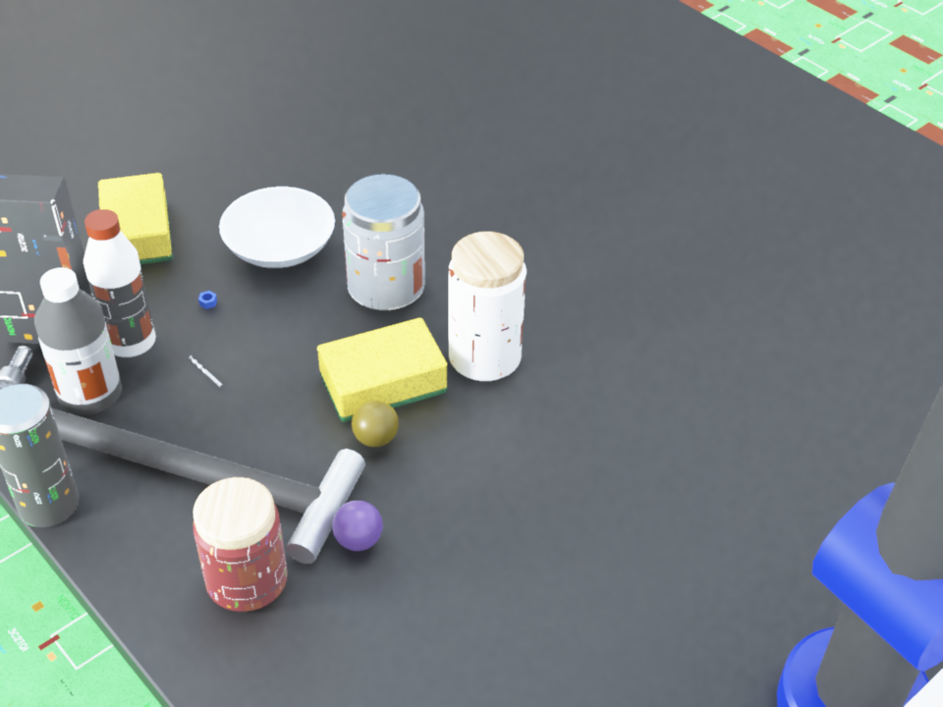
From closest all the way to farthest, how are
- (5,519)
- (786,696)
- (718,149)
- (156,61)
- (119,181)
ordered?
1. (786,696)
2. (119,181)
3. (718,149)
4. (156,61)
5. (5,519)

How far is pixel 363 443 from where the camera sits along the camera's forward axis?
122.0 cm

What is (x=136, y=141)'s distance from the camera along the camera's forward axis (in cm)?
155.0

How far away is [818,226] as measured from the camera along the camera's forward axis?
1463 millimetres

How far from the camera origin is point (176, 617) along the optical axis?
3.629ft

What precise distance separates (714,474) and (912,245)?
407mm

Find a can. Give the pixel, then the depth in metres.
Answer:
(34, 458), 1.100 metres

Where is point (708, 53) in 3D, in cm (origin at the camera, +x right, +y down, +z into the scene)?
(30.0, -38.0, 169.4)

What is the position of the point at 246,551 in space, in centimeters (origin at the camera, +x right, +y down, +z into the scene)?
(-17.7, 15.5, 105.1)

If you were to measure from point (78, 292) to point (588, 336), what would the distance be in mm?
493

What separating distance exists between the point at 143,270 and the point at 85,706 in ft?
2.157

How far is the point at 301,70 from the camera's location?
1.655 meters

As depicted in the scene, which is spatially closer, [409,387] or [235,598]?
[235,598]

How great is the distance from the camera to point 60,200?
1.206 m

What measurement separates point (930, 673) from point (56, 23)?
1.302m

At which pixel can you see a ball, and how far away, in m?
(357,525), 1.126 m

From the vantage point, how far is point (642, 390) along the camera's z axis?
129.0cm

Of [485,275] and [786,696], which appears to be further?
[485,275]

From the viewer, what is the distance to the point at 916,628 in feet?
2.864
